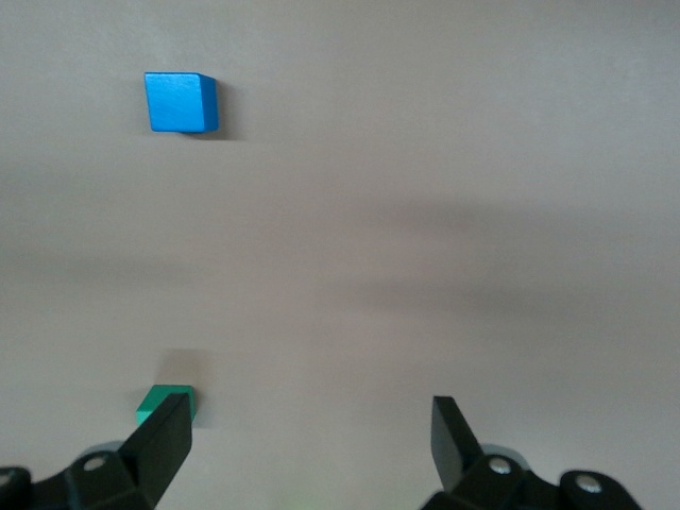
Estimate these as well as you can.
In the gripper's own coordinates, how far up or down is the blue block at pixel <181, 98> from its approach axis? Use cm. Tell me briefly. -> Offset is 17.6 cm up.
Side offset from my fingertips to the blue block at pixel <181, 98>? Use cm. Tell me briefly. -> It comes to 13.0 cm to the left.
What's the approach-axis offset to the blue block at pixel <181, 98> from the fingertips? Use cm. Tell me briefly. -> 22.0 cm along the approach axis.
